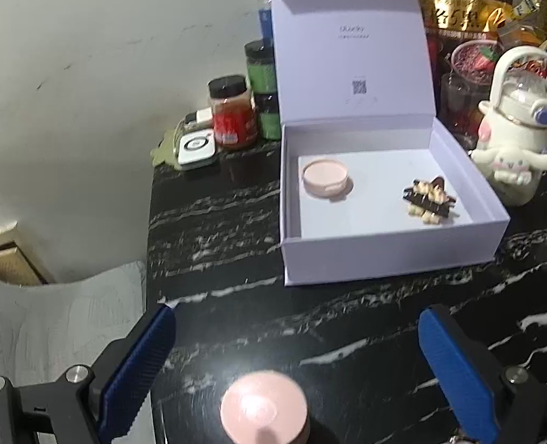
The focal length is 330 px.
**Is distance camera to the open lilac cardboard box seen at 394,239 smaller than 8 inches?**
no

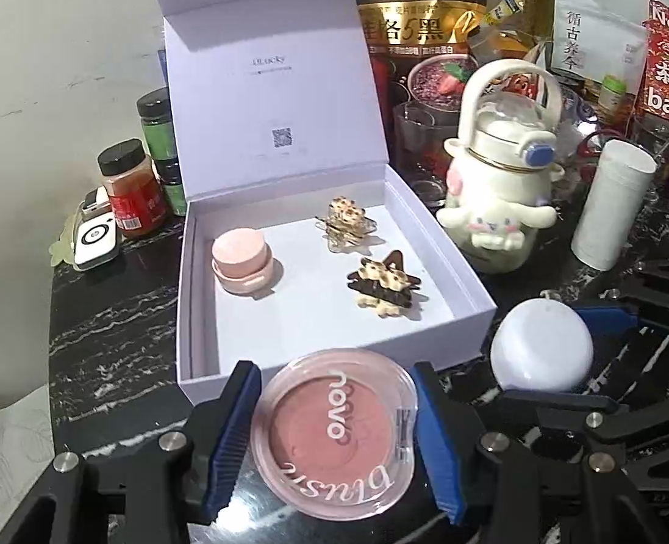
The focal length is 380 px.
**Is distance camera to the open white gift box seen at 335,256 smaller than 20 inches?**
yes

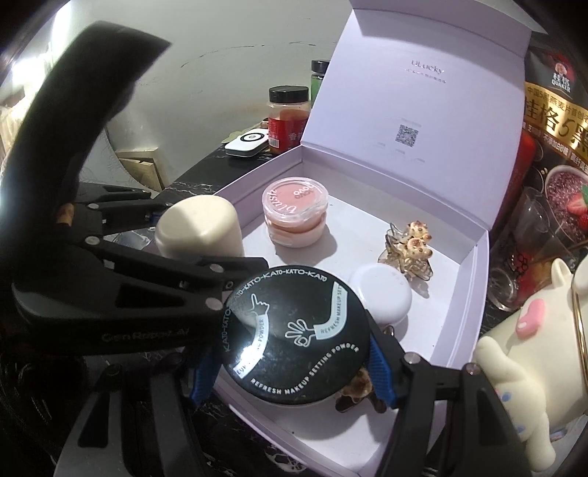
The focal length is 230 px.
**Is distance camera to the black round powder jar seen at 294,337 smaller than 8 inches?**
yes

